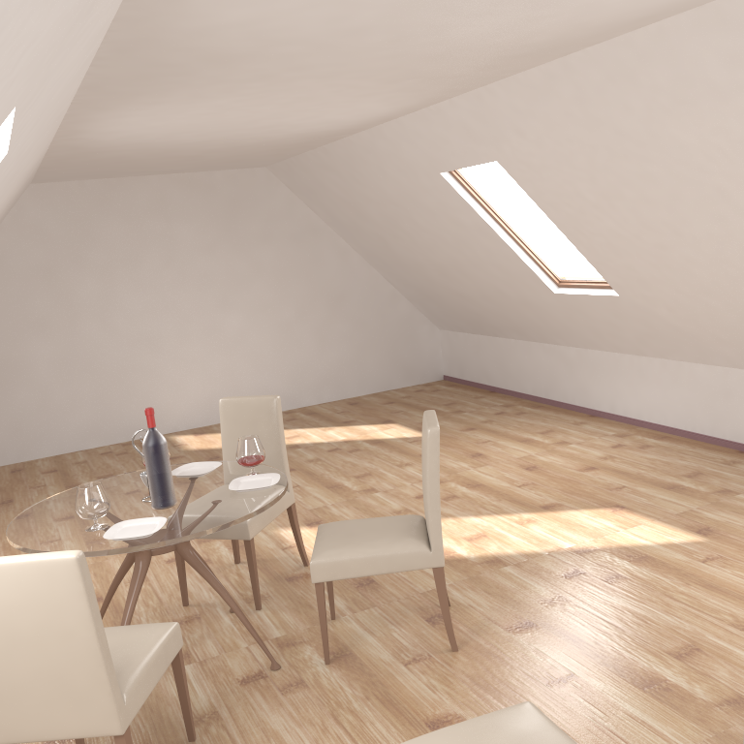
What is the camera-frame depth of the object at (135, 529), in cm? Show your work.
Opposite edges: (104, 533), (166, 524)
Actual size across the line of sight ≈ 24.7 cm
Apparent size = √((166 − 104)² + (533 − 524)²) = 63 px
Focal length ≈ 860 px
Distance from the camera = focal length × actual size ÷ apparent size = 860 × 24.7 ÷ 63 = 337.2 cm
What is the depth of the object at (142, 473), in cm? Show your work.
Opposite edges: (138, 430), (143, 502)
Actual size across the line of sight ≈ 32.2 cm
Apparent size = √((143 − 138)² + (502 − 430)²) = 72 px
Distance from the camera = focal length × actual size ÷ apparent size = 860 × 32.2 ÷ 72 = 384.6 cm
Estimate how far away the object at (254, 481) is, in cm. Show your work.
Opposite edges: (229, 485), (280, 478)
Actual size across the line of sight ≈ 23.3 cm
Apparent size = √((280 − 229)² + (485 − 478)²) = 51 px
Distance from the camera = focal length × actual size ÷ apparent size = 860 × 23.3 ÷ 51 = 392.9 cm
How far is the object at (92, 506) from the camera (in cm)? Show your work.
Opposite edges: (92, 482), (92, 531)
Actual size across the line of sight ≈ 20.0 cm
Apparent size = 531 − 482 = 49 px
Distance from the camera = focal length × actual size ÷ apparent size = 860 × 20.0 ÷ 49 = 351.0 cm
